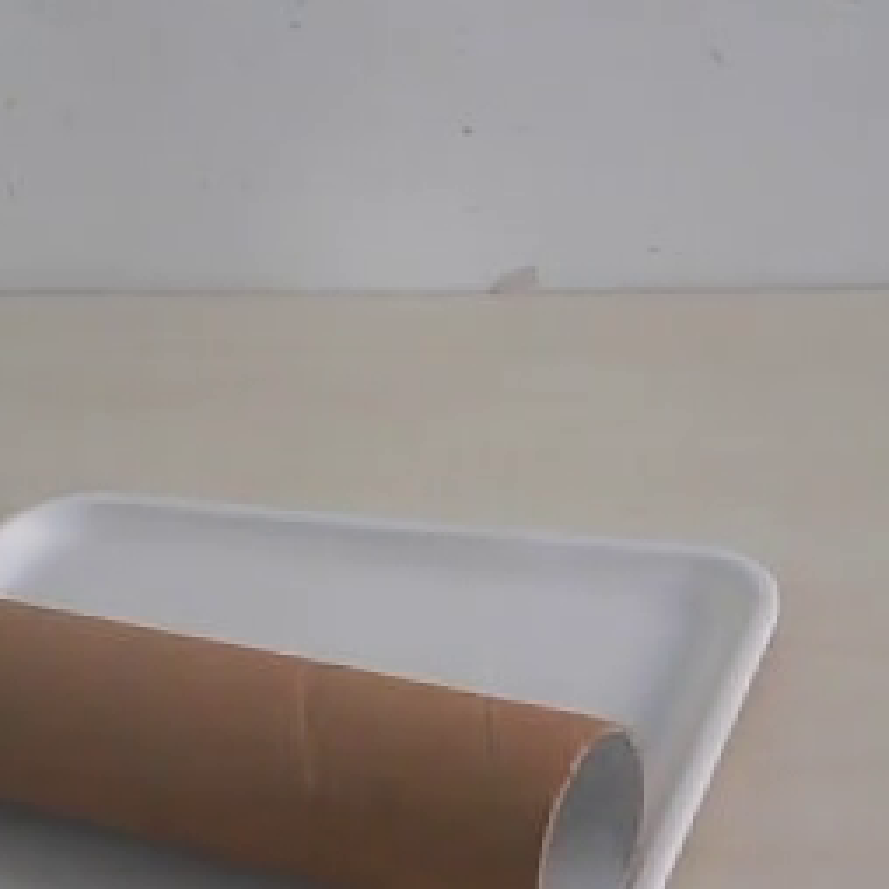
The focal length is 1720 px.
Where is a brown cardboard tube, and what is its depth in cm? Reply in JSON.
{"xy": [456, 806], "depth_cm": 35.7}
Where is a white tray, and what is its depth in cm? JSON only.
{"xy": [642, 635], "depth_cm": 49.0}
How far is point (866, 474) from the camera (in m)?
0.56
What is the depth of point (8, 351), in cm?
74.3
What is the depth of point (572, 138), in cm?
67.0
